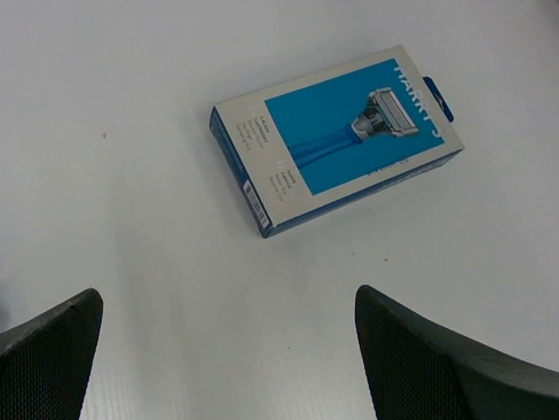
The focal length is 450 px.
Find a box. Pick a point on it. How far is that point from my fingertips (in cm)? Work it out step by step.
Where the fingertips would meet: pixel (223, 296), depth ≈ 14.9 cm
Box: pixel (312, 144), depth ≈ 36.3 cm
Ahead = object depth - fingertip depth = 36.3 - 14.9 = 21.4 cm
Right of the fingertips ≈ 6.9 cm
Down from the fingertips ≈ -9.6 cm
Straight-line distance = sqrt(ahead^2 + right^2 + down^2) = sqrt(21.4^2 + 6.9^2 + (-9.6)^2) = 24.4 cm
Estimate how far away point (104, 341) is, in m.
0.33
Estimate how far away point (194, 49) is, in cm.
41.1
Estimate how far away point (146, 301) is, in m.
0.34
